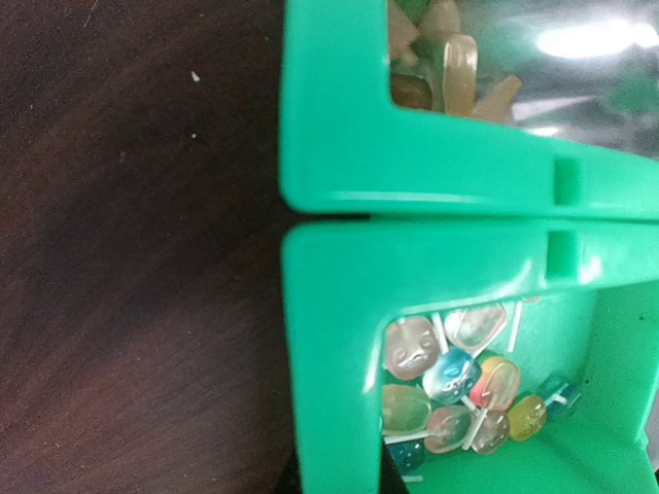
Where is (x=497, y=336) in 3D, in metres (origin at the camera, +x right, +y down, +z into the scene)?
(0.063, 0.031, 0.126)

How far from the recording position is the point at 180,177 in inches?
4.49

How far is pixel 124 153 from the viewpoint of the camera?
107 millimetres

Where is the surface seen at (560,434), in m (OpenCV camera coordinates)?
(0.111, 0.089, 0.134)

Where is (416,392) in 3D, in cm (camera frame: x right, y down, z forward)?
(2.9, 5.0, 11.9)

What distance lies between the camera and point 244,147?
11.6cm

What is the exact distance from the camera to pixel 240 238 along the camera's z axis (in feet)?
0.411

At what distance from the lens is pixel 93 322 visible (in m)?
0.122

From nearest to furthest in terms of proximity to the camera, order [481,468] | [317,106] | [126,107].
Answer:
[317,106] → [126,107] → [481,468]

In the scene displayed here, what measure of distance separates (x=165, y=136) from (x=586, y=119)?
0.170 meters

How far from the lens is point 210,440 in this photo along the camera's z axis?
0.494ft

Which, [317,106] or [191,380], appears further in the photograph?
[191,380]

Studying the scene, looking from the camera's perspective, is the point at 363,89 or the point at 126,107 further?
the point at 126,107

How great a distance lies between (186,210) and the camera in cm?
11.8

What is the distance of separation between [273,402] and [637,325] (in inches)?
6.97

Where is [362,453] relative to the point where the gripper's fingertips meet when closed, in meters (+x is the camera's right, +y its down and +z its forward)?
(0.003, -0.021, -0.042)

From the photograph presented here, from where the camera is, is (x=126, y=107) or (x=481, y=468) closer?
(x=126, y=107)

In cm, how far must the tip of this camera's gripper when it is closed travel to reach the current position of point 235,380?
6.8

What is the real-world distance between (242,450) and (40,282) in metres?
0.127

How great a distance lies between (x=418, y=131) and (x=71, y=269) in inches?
5.62

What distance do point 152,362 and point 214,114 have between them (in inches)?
4.17

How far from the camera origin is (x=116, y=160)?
0.107m

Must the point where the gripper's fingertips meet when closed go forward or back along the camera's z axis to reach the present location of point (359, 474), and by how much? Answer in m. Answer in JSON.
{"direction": "back", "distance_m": 0.040}

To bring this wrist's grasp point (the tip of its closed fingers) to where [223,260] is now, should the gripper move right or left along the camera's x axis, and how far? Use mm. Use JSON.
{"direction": "left", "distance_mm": 44}

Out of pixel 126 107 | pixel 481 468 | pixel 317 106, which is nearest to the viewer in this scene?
pixel 317 106

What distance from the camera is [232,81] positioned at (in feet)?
0.354
